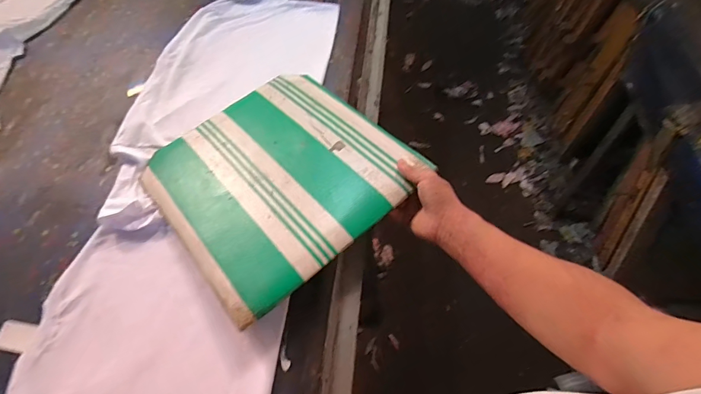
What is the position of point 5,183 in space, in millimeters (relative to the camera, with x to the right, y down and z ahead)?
(-658, -27, 740)

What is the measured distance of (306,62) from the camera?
2.822 feet

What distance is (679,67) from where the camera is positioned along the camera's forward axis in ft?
2.829

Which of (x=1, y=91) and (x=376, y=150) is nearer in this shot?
(x=376, y=150)

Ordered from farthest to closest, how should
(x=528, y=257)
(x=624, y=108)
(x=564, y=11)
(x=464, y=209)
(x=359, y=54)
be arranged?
(x=564, y=11) > (x=624, y=108) > (x=359, y=54) > (x=464, y=209) > (x=528, y=257)

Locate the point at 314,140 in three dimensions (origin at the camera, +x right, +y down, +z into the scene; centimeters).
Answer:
(-6.4, -9.9, 68.2)

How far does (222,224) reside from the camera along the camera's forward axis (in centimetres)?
60.7

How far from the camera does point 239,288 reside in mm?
544

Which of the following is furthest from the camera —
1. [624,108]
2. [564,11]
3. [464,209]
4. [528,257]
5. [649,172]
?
[564,11]

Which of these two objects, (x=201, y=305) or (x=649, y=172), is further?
(x=649, y=172)

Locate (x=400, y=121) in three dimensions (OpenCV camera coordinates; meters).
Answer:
(0.256, -0.388, 2.006)

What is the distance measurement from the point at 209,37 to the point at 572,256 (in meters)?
1.414

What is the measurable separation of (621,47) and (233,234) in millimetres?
1180

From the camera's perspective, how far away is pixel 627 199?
3.665ft

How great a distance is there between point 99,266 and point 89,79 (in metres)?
0.471

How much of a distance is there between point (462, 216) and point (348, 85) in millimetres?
418

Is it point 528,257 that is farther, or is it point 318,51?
point 318,51

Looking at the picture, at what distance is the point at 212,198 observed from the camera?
2.099ft

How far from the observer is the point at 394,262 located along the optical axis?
1.545 meters

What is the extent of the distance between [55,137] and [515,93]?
1.891 m

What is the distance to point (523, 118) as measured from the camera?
1.832 metres

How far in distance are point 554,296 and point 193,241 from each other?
505mm

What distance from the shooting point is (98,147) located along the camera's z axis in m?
0.764
